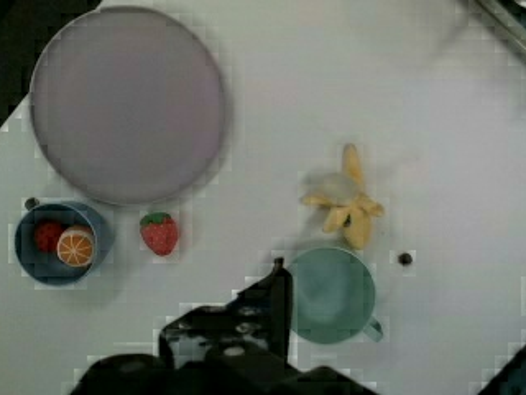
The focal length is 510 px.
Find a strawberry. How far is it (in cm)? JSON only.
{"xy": [166, 236], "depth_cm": 59.9}
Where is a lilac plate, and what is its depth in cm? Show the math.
Position in the image: (129, 114)
Opposite edges: (32, 105), (224, 105)
Span in the image = 224 - 32 = 192 px
Real span ≈ 22.7 cm
Distance = focal length · real span / span in the image = 510 · 22.7 / 192 = 60.3 cm
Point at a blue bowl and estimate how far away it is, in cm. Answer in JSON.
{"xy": [43, 267], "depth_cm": 59.1}
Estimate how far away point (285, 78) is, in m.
0.624
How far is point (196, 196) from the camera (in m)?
0.621
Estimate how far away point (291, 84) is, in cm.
62.5
